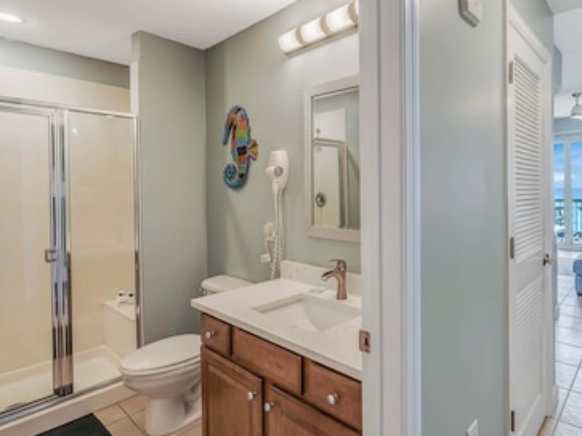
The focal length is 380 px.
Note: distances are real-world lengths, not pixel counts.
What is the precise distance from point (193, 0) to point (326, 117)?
3.42ft

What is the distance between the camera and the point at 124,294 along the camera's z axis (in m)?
3.03

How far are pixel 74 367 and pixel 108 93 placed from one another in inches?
81.7

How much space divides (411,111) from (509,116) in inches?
31.0

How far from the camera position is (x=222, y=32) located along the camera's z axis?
2.62 m

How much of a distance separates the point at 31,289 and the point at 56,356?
507mm

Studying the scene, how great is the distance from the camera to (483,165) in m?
1.22

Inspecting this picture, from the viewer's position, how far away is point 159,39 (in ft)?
9.07

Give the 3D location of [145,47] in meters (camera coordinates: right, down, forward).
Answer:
(-0.94, -1.17, 2.72)

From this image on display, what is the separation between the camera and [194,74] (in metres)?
2.94

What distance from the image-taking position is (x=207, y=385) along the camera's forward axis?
1868 mm

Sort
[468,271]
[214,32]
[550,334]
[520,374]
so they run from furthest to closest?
[214,32] > [550,334] > [520,374] > [468,271]

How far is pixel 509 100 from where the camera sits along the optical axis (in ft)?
4.46

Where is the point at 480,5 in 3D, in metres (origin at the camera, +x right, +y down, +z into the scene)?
(0.64, -0.71, 1.12)

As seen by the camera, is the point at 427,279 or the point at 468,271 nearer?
the point at 427,279

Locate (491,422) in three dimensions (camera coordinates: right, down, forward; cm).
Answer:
(76, 76, 134)

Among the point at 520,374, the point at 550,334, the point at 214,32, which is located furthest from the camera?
the point at 214,32

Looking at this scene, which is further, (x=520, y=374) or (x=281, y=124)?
(x=281, y=124)

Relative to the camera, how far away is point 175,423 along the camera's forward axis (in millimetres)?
2308

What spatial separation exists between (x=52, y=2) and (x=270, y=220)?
5.69 ft

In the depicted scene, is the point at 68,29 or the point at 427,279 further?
the point at 68,29

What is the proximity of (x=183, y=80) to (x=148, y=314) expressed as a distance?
1659 mm

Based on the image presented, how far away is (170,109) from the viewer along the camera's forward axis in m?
2.85
